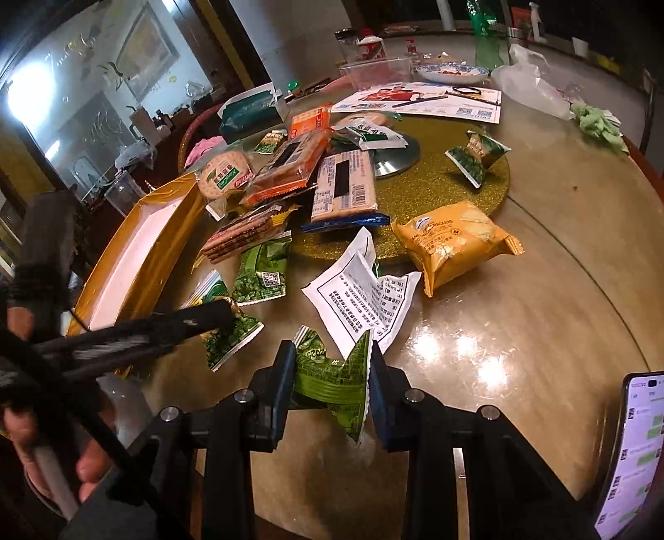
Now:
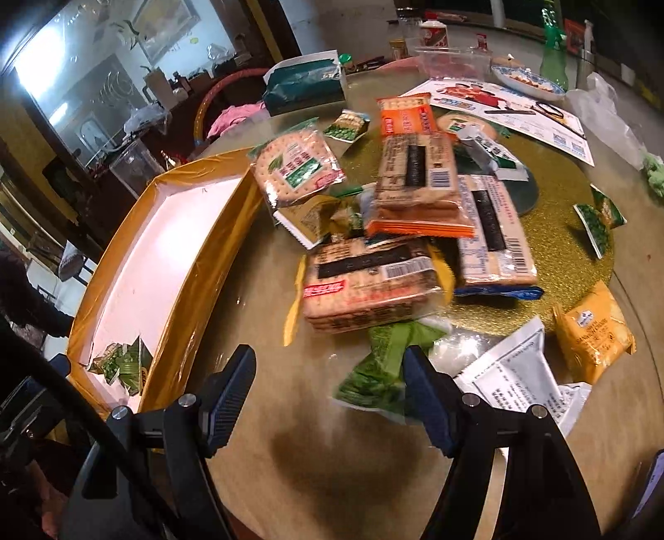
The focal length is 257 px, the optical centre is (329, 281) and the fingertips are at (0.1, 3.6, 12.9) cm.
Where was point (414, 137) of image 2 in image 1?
[299, 137]
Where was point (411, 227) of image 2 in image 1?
[271, 192]
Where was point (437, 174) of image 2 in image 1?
[294, 155]
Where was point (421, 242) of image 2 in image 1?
[282, 201]
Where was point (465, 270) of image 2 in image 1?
[312, 212]
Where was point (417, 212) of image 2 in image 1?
[275, 182]
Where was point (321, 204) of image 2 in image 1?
[230, 194]
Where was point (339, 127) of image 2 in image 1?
[265, 144]
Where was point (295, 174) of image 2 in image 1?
[223, 180]
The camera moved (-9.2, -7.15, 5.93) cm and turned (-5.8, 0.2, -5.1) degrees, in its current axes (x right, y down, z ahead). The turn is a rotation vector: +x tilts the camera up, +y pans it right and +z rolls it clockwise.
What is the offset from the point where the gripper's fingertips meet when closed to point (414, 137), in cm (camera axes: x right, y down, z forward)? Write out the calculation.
In image 1: (299, 137)
Lens distortion: too large to triangulate
Depth by eye ≈ 18.3 cm
Right of the camera ≈ 7.2 cm
Down from the camera ≈ -12.1 cm
Offset = (right, down, depth) − fingertips = (7.2, -12.1, 18.3) − (0.1, 3.6, 12.9) = (7.1, -15.7, 5.4) cm
Is that point where the fingertips would close? no
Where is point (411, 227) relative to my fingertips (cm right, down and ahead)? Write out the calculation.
In image 1: (271, 192)
Lens distortion: small
Corrected for the turn = (271, 192) rotated by (5.8, -0.2, 5.1) degrees = (277, 156)
Parallax in x = 277 − 411 = -134 px
Pixels from centre = 277 − 329 = -52 px
Depth = (focal length × move right − pixels from centre × move ahead) ÷ parallax = (257 × (-9.2) − (-52) × 5.93) ÷ (-134) = (-2364.4 − (-308.36)) ÷ (-134) = -2056.04 ÷ (-134) = 15.3 cm
Right of the camera ≈ 5.1 cm
Down from the camera ≈ -3.3 cm
Offset = (right, down, depth) − fingertips = (5.1, -3.3, 15.3) − (0.1, 3.6, 12.9) = (5.0, -6.9, 2.4) cm
Is that point where the fingertips would close? no
